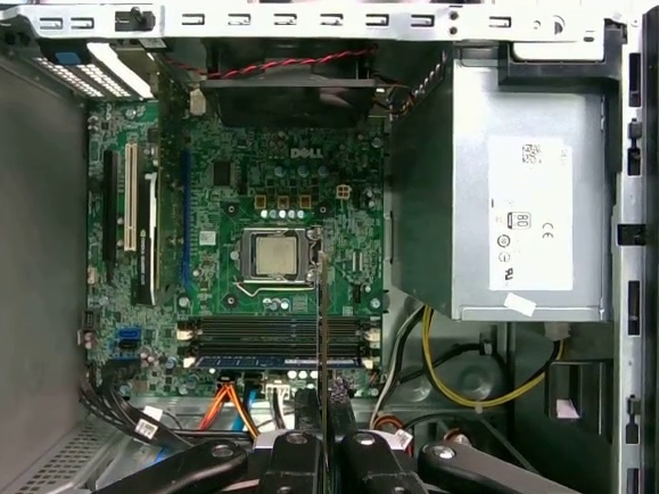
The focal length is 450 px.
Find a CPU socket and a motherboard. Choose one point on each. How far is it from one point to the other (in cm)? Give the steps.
CPU socket: at (276, 253), depth ≈ 36.5 cm
Motherboard: at (215, 219), depth ≈ 37.0 cm
Gap across the image ≈ 5.7 cm
Depth gap = 37.0 - 36.5 = 0.5 cm
Total distance = √(gap across the image² + depth gap²) = √(5.7² + 0.5²) = 5.7 cm
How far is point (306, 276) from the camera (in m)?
0.368
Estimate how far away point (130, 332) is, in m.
0.361
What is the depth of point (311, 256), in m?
0.367
